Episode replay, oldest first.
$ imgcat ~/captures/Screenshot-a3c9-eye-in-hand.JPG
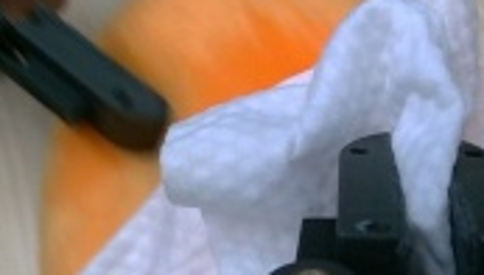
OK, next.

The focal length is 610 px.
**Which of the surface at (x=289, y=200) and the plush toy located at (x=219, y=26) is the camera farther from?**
plush toy located at (x=219, y=26)

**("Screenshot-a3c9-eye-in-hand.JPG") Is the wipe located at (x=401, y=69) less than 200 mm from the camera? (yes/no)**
Yes

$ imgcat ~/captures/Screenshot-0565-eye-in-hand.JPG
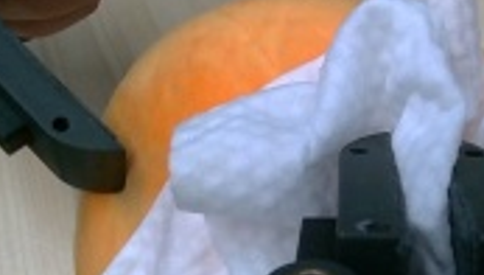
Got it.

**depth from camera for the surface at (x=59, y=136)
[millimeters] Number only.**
123

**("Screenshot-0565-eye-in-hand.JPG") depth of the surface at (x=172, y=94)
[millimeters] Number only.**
135

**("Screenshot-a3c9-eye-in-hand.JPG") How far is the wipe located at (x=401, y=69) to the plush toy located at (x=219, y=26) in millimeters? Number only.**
53

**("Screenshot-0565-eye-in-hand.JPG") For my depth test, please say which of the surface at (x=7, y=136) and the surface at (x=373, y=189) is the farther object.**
surface at (x=7, y=136)

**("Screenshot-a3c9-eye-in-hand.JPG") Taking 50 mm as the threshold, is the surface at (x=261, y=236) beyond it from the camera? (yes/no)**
Yes

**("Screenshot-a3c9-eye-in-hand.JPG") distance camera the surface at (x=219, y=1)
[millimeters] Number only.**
146

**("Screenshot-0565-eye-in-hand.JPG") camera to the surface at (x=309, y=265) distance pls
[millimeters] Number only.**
70

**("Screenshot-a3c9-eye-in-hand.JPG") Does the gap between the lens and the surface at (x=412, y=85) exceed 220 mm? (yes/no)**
No

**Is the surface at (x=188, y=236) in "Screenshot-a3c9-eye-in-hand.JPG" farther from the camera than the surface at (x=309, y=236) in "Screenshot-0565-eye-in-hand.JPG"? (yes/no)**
Yes

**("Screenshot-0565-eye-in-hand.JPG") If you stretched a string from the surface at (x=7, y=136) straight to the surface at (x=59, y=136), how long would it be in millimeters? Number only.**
12

